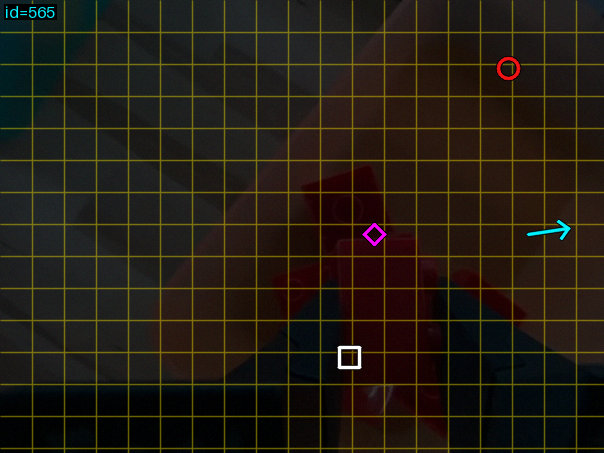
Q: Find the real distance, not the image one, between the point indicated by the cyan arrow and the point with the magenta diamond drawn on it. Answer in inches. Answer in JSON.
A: {"estimate_in": 4.1}
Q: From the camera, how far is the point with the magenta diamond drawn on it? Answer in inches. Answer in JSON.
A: {"estimate_in": 6.8}
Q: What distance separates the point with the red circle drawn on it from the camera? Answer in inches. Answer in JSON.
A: {"estimate_in": 7.3}
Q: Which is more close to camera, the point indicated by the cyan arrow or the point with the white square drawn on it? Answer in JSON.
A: {"estimate": "point with the white square drawn on it"}
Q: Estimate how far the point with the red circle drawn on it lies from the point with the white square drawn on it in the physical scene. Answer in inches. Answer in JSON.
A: {"estimate_in": 6.6}
